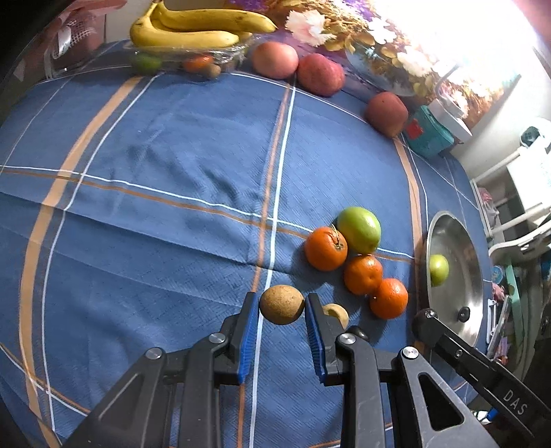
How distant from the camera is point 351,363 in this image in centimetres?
6.6

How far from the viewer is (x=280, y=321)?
4.52 inches

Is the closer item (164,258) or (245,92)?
(164,258)

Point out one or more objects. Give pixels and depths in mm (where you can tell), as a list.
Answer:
- glass dish (220,57)
- brown kiwi (281,303): 114 mm

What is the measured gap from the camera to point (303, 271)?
0.176m

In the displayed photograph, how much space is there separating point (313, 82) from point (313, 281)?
0.286 m

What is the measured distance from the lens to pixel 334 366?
0.222ft

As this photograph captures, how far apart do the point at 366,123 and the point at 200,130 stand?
10.37 inches

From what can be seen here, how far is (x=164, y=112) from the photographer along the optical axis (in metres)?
0.178

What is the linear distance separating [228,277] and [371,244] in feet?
0.397

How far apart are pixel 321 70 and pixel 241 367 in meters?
0.352

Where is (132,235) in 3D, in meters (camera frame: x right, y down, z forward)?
(-0.115, -0.005, 0.137)

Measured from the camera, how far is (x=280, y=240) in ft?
0.582

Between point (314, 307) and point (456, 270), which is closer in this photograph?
point (314, 307)

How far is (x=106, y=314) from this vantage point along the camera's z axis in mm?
113

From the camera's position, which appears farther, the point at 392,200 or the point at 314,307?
the point at 392,200

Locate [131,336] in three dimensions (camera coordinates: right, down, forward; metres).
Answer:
(-0.108, 0.069, 0.116)

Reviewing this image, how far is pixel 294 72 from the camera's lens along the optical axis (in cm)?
24.7
